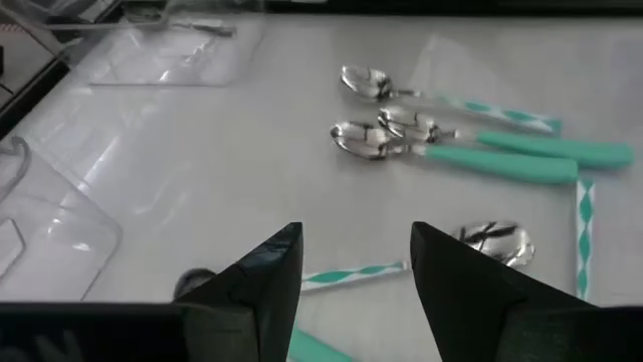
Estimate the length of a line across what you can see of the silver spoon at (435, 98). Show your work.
Actual size ~ 19.4 cm
Opposite edges: (341, 79), (559, 123)
Size in the image = sqrt((559 - 341)**2 + (123 - 79)**2) = 222 px
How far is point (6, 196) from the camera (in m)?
0.190
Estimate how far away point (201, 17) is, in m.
0.451
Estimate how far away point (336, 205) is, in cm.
26.8
